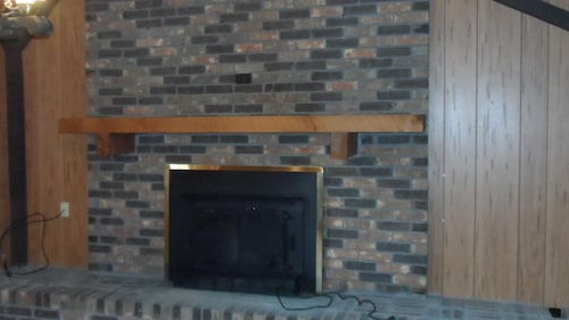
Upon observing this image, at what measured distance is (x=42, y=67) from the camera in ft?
13.1

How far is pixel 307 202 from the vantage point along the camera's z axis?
139 inches

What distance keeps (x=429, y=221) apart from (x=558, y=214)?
0.68 meters

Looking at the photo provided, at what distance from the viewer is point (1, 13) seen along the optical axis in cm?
213

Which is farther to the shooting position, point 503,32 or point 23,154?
point 23,154

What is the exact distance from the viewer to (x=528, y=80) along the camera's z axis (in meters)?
3.31

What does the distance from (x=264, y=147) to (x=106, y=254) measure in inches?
51.3

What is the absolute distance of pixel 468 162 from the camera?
340 cm

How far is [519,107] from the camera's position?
3324 mm

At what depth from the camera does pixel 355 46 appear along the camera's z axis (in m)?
3.45

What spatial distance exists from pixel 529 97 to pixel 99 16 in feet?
8.87

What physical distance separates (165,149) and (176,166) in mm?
152

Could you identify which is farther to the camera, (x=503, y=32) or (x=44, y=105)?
(x=44, y=105)

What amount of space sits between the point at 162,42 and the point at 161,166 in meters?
0.80

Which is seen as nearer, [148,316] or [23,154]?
[148,316]

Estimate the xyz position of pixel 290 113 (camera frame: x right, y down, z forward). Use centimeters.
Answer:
(4, -28, 356)

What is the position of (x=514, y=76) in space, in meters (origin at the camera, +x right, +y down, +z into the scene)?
(1.28, -0.46, 3.33)

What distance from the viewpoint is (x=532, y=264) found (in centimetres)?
334

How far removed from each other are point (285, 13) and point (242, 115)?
666 mm

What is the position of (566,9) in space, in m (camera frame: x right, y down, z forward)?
(1.51, -0.81, 3.22)

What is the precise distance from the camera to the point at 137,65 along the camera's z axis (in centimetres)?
382
